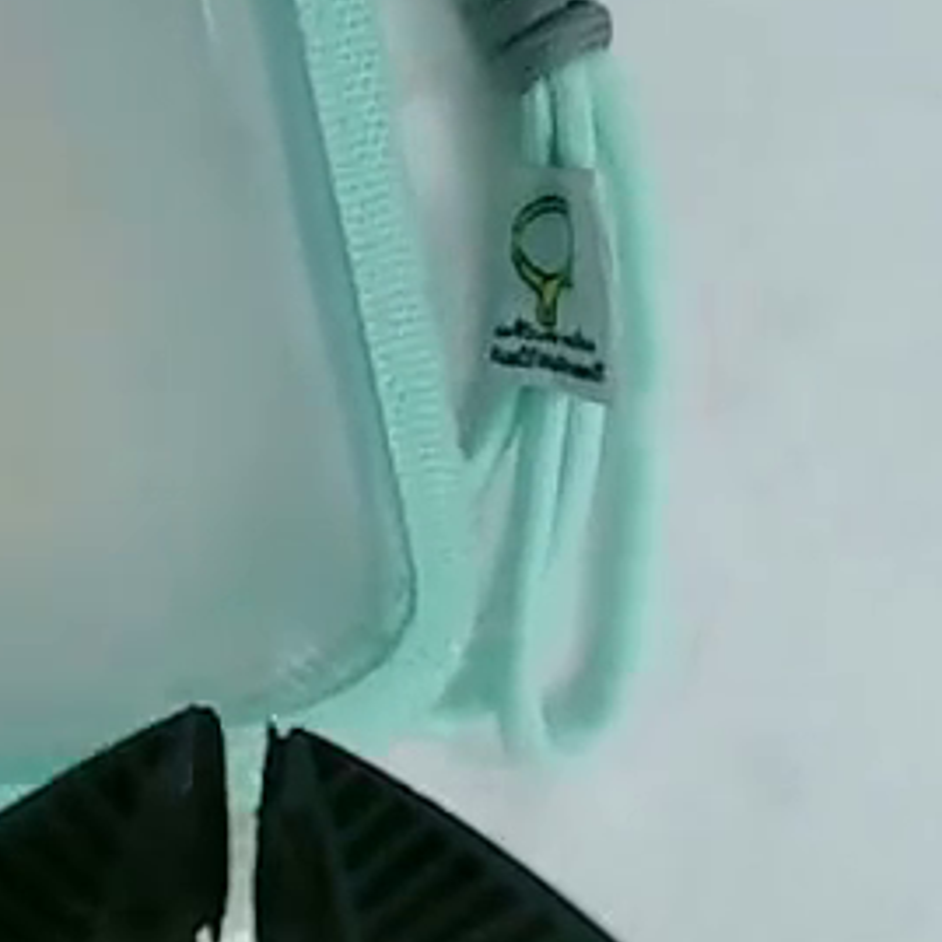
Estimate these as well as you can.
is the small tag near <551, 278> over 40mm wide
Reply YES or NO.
NO
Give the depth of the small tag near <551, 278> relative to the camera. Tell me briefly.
It's about 212mm away.
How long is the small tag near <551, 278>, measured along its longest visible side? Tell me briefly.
Estimated 29mm.
